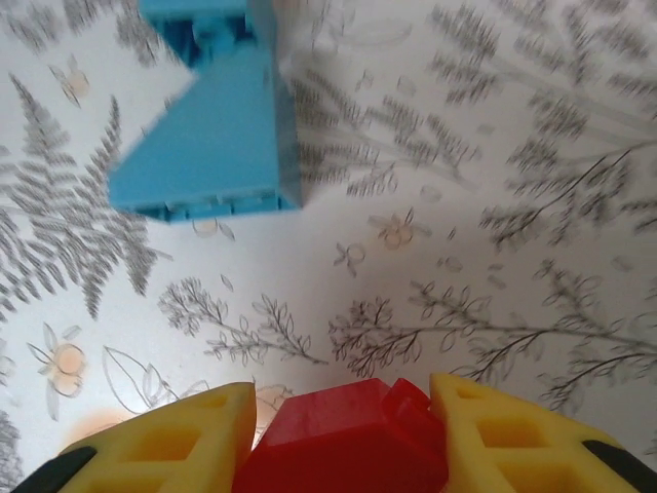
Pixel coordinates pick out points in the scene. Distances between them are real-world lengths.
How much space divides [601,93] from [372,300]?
0.098m

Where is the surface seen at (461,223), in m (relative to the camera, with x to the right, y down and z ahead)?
(0.041, -0.007, 0.127)

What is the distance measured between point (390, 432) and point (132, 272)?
0.106 m

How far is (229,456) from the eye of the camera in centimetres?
6.7

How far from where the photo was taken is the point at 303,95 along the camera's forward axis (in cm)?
13.7

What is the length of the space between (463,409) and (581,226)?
3.18 inches

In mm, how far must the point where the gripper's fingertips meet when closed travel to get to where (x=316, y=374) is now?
36

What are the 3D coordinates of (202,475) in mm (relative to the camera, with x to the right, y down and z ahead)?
(-18, 33, 57)

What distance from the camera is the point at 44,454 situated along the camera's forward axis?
0.136 meters

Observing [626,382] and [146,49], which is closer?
[626,382]

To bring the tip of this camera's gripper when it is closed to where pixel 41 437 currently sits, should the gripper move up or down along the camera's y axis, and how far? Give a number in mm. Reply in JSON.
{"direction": "down", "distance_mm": 30}

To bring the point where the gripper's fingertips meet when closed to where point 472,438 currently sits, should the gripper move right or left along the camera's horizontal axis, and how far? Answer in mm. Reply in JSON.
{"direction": "right", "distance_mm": 22}

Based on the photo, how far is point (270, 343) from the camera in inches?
5.13

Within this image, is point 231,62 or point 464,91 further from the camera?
point 464,91

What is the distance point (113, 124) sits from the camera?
0.144 meters

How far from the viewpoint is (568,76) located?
12.7cm

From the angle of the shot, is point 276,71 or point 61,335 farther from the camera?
point 61,335

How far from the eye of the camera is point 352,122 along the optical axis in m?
0.134

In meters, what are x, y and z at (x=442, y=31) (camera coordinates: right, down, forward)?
(0.037, -0.072, 0.133)

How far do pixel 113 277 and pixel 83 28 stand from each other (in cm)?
9.5

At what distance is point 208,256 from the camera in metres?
0.135

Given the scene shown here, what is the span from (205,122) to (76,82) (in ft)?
0.259

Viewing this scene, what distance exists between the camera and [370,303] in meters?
0.128

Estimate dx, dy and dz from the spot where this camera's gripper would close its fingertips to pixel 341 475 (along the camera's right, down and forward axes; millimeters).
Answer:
(1, 7, -19)

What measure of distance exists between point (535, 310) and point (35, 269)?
0.170 m
